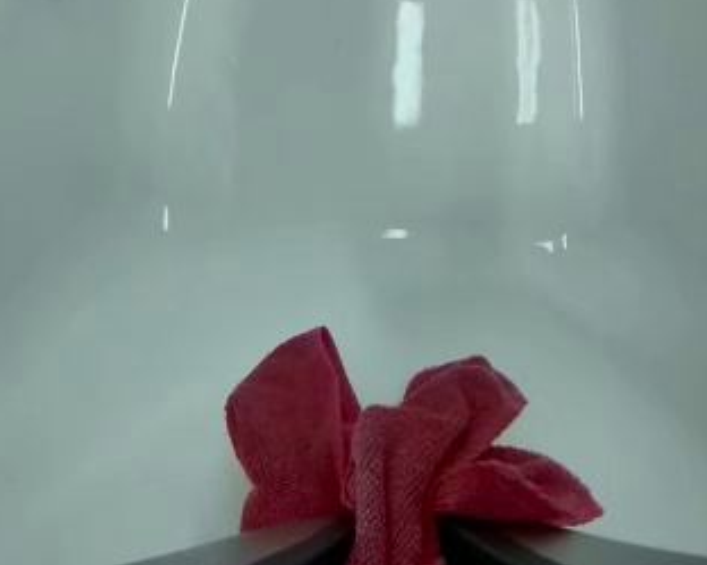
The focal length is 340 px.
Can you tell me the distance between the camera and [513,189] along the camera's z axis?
1.004 ft

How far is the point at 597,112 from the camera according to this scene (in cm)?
28.8

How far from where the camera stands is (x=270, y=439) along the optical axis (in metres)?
0.11

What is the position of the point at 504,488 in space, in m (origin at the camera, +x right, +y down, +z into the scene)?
(0.040, 0.055, 0.075)

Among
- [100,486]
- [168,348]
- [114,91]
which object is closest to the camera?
[100,486]

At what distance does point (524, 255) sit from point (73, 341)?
1.180 ft

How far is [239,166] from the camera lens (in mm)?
315

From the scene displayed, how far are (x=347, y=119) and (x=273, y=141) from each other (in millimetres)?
72

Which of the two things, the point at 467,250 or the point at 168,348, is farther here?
the point at 467,250

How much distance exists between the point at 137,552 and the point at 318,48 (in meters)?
0.39

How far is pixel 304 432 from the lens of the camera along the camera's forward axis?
0.11 m

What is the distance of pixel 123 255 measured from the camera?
25.6cm

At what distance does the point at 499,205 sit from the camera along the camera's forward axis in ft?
1.01

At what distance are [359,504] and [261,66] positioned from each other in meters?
0.36

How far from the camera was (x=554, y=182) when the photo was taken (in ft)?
0.98

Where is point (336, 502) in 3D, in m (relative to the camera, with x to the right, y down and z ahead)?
(-0.006, 0.067, 0.091)

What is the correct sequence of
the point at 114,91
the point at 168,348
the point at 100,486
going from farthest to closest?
the point at 114,91 → the point at 168,348 → the point at 100,486

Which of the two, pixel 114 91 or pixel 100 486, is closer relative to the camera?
pixel 100 486

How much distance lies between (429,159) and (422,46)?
117mm

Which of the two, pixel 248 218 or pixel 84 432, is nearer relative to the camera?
pixel 84 432

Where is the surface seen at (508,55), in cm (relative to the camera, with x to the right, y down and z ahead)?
(14.7, -23.2, 29.9)

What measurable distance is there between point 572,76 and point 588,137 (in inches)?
2.62

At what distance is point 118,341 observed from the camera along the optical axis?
197 millimetres
